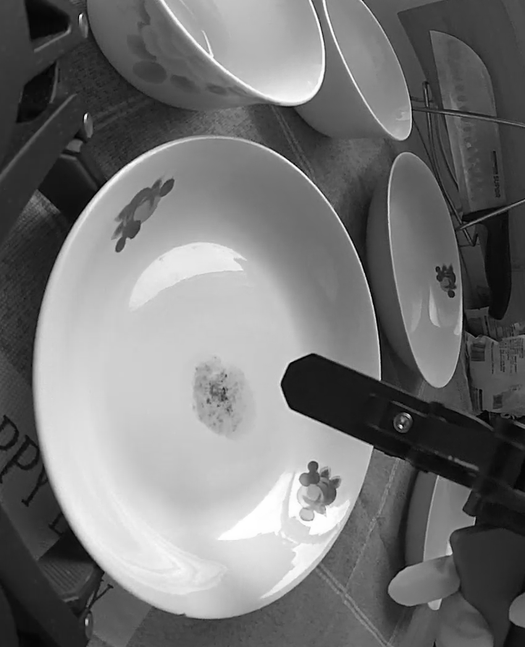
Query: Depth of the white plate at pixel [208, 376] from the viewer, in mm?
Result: 172 mm
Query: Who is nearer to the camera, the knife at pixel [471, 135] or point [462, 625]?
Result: point [462, 625]
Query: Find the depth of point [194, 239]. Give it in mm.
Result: 169 mm
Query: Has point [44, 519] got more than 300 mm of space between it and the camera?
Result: nope
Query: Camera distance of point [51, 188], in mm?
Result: 107 mm
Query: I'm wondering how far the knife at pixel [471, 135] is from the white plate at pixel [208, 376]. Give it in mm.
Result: 335 mm
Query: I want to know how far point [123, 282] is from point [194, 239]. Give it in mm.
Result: 37 mm
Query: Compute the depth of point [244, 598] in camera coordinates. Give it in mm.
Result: 141 mm
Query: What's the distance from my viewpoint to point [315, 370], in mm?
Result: 130 mm
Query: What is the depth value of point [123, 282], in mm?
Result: 143 mm
